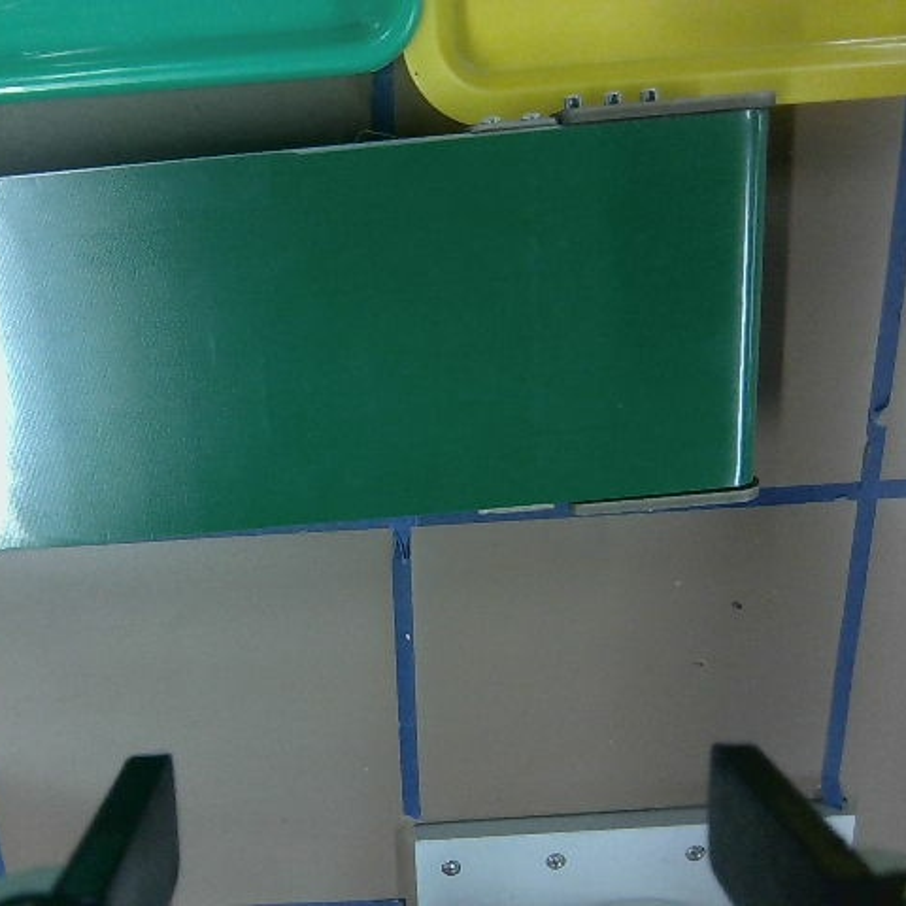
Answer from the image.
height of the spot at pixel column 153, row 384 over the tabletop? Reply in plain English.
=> It's 68mm up.
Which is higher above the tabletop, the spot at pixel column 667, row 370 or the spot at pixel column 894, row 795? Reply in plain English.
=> The spot at pixel column 667, row 370 is higher.
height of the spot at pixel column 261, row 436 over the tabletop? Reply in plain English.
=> Its height is 69mm.
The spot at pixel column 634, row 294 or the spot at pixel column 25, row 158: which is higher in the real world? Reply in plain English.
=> It's the spot at pixel column 634, row 294.
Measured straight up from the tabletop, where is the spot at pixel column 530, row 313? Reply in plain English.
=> It's 68mm up.
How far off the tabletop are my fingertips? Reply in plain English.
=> I'd estimate 281mm.
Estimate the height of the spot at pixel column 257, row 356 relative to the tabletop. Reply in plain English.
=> It's 68mm up.
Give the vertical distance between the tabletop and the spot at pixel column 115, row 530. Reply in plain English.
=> Its height is 71mm.
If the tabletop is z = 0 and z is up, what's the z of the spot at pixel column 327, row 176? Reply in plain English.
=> It's 68mm up.
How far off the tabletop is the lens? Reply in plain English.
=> It's 414mm up.
